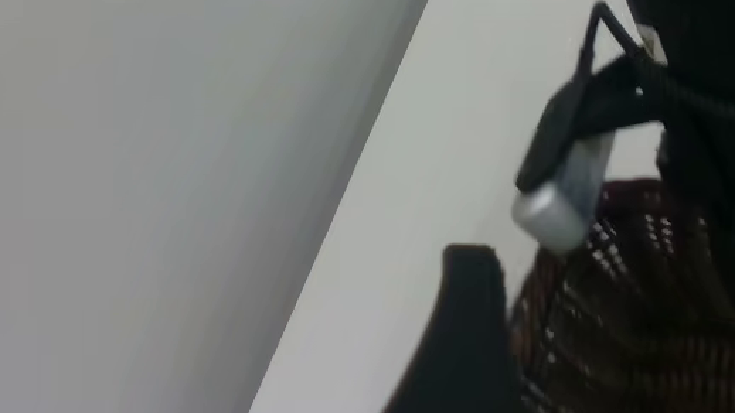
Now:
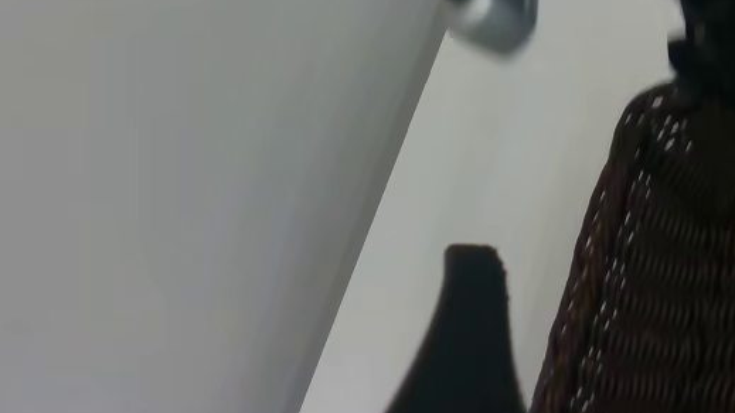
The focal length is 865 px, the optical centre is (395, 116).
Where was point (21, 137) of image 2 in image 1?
out of view
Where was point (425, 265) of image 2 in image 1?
[340, 369]
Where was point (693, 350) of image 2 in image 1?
out of view
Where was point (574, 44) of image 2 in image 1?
[493, 150]
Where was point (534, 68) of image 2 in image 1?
[455, 172]
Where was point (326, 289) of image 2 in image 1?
[237, 392]
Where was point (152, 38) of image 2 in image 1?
[70, 131]
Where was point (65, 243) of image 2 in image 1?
out of view
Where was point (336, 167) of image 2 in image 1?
[254, 264]
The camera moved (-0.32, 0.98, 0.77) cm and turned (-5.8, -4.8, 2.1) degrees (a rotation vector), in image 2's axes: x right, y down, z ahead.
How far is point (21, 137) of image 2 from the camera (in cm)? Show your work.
Same point in image 1: out of view, so can't triangulate
Estimated depth ≈ 52.9 cm
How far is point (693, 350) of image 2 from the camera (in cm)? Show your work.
Same point in image 1: out of view, so can't triangulate
Estimated depth ≈ 49.1 cm
